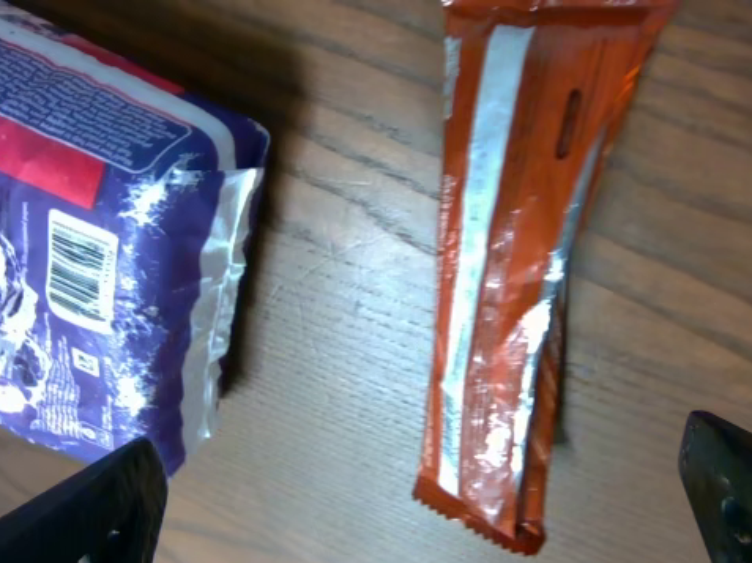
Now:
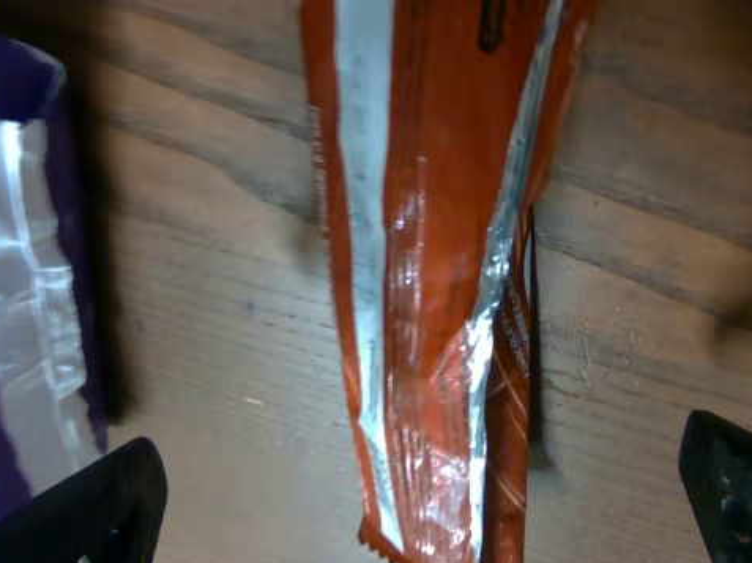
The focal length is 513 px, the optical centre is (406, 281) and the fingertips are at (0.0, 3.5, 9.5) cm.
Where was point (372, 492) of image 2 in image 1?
[437, 446]
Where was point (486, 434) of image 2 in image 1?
[534, 390]
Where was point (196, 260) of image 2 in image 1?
[324, 268]
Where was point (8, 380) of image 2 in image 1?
[195, 339]
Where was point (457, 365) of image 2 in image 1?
[523, 336]
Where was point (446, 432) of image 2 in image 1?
[508, 386]
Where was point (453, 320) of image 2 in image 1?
[523, 307]
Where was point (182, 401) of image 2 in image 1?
[283, 377]
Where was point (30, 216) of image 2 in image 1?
[239, 228]
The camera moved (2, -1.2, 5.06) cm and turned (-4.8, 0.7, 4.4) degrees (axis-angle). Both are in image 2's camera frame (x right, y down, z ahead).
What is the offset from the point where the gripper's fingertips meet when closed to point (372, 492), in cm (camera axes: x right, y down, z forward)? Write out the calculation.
In image 1: (437, 446)
Lens distortion: small
With the camera's turn undone = (437, 446) rotated by (4.8, -0.7, -4.4) degrees = (441, 397)
Shift in y = 397 − 492 = -95 px
Pixels from centre = 397 − 281 = 116 px
Depth = (focal length × move down − pixels from centre × move ahead) / shift = (513 × (-1.2) − 116 × 5.06) / (-95) = (-615.6 − 586.96) / (-95) = -1202.56 / (-95) = 12.7 cm
Right of the camera = (x − centre x) × depth / focal length = (372 − 406) × 12.7 / 513 = -0.8 cm
Down from the camera = (y − centre y) × depth / focal length = (492 − 281) × 12.7 / 513 = 5.2 cm
Offset = (right, down, depth) − fingertips = (-0.8, 5.2, 12.7) − (0.0, 3.5, 9.5) = (-0.8, 1.7, 3.2) cm
Between the fingers? no
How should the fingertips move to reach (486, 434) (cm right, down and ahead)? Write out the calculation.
In image 1: (534, 390)
Lens distortion: small
With the camera's turn undone = (534, 390) rotated by (4.8, -0.7, -4.4) degrees = (532, 336)
Shift in y = 336 − 434 = -98 px
Pixels from centre = 336 − 281 = 55 px
Depth = (focal length × move down − pixels from centre × move ahead) / shift = (513 × (-1.2) − 55 × 5.06) / (-98) = (-615.6 − 278.3) / (-98) = -893.9 / (-98) = 9.1 cm
Right of the camera = (x − centre x) × depth / focal length = (486 − 406) × 9.1 / 513 = 1.4 cm
Down from the camera = (y − centre y) × depth / focal length = (434 − 281) × 9.1 / 513 = 2.7 cm
Offset = (right, down, depth) − fingertips = (1.4, 2.7, 9.1) − (0.0, 3.5, 9.5) = (1.4, -0.8, -0.4) cm
Between the fingers? yes
